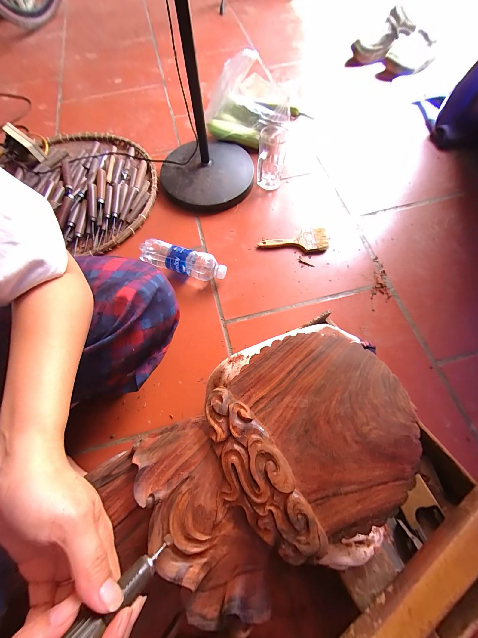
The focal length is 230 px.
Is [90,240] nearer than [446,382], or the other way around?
[446,382]

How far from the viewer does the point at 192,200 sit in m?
0.628

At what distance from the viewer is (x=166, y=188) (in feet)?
2.161

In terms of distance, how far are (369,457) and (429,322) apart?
45.9 centimetres

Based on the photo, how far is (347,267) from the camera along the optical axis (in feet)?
1.882

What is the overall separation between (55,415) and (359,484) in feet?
0.887

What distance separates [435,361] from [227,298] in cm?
46.9

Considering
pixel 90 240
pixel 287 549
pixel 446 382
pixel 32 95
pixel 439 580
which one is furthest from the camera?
pixel 32 95

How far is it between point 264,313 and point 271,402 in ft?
1.032

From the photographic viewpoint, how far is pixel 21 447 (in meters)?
0.174

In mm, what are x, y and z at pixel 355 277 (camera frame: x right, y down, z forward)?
(286, -101, 559)

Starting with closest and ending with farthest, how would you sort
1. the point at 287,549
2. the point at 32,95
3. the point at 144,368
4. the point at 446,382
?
the point at 287,549 → the point at 144,368 → the point at 446,382 → the point at 32,95

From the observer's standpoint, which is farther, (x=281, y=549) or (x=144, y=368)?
(x=144, y=368)

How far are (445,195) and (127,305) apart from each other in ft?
2.879

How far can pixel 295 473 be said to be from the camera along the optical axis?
0.205m

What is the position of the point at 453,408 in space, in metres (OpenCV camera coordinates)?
(0.421, 0.175, 0.448)

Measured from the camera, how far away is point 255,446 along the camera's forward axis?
207 millimetres

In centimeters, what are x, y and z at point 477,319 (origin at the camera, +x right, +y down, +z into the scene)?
(53.9, 0.2, 51.5)

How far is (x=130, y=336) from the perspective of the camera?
328 mm

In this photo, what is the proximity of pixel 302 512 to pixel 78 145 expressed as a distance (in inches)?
43.50

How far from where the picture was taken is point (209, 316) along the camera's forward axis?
0.529 meters

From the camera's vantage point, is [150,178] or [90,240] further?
[150,178]

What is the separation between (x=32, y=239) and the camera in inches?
9.31
